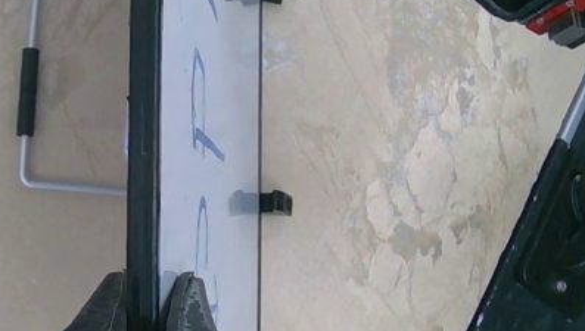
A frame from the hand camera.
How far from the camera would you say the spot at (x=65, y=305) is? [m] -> 0.360 metres.
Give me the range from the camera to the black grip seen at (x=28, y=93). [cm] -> 35.8 centimetres.
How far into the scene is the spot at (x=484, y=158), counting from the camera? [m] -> 0.537 metres.
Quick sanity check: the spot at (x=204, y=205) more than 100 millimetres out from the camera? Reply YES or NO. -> YES.
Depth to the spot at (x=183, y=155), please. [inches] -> 5.4 inches.
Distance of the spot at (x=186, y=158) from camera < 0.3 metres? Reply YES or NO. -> YES.
